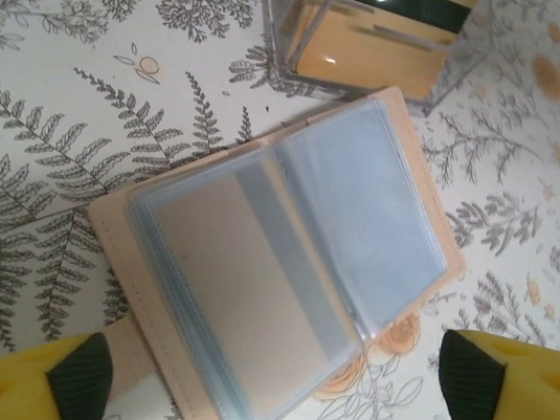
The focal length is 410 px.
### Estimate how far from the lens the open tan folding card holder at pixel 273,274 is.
That's 162 mm.

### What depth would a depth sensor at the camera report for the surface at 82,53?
The surface at 82,53 sits about 148 mm away.

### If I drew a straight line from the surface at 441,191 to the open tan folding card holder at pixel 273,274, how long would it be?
I get 125 mm.

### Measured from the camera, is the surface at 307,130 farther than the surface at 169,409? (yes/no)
Yes.

